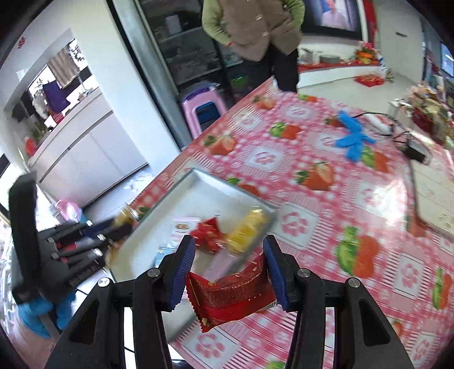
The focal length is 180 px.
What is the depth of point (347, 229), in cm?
23.7
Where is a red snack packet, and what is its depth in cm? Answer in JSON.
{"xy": [234, 296], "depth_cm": 9.9}
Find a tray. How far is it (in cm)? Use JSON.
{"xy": [201, 195], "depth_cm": 35.8}
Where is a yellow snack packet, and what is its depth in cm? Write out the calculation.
Position in the image: (246, 231)
Edge pixels: (229, 250), (264, 213)
Apparent size = sqrt((264 - 229)^2 + (250 - 213)^2) = 51 px
True size ≈ 7.9 cm
Depth = focal length * true size / apparent size = 180 * 7.9 / 51 = 27.9 cm
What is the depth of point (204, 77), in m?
1.301
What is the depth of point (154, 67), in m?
0.803
